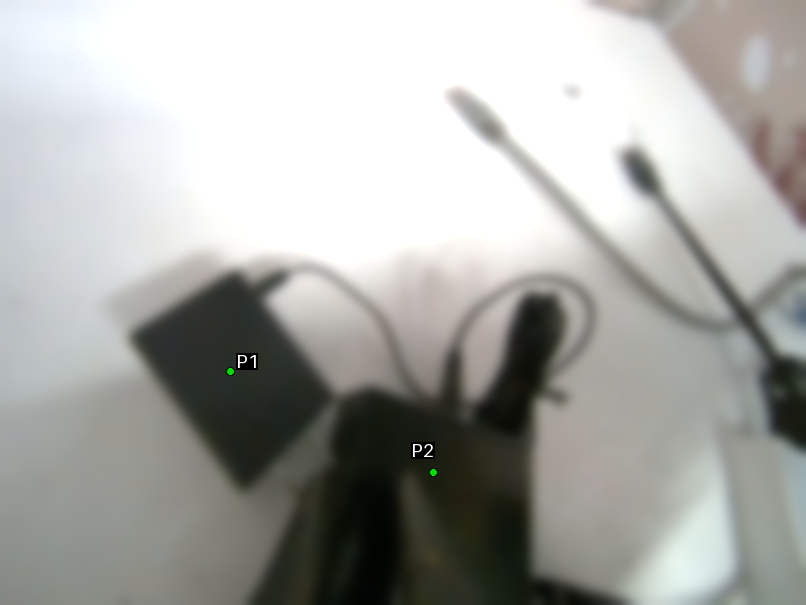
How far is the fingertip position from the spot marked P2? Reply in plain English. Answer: The spot marked P2 is 2 centimeters away.
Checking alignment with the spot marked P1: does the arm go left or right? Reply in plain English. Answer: Looks like left.
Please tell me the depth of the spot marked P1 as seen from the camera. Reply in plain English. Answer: 9 centimeters from the camera.
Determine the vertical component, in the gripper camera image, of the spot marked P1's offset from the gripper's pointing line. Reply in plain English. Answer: Nudge it 3 centimeters up.
